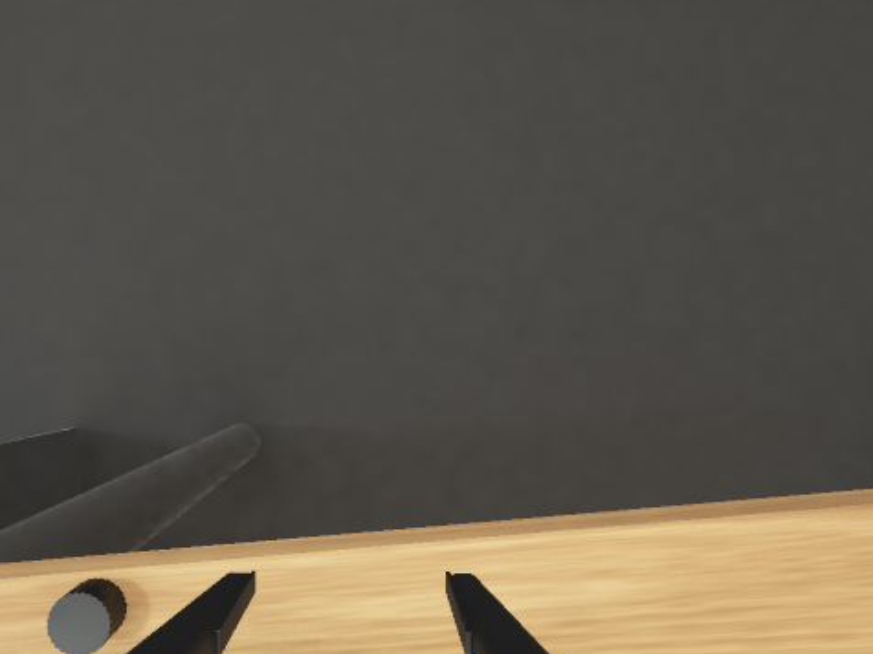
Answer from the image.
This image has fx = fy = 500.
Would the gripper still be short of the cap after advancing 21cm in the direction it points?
no

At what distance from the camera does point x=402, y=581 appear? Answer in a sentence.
In camera coordinates, point x=402, y=581 has a depth of 27.6cm.

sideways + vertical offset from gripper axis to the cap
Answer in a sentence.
The planar move that aligns the end effector with the cap is 14.1cm left and 6.9cm down.

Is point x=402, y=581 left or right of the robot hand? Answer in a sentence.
Aligning the TCP with point x=402, y=581 requires a shift to the right.

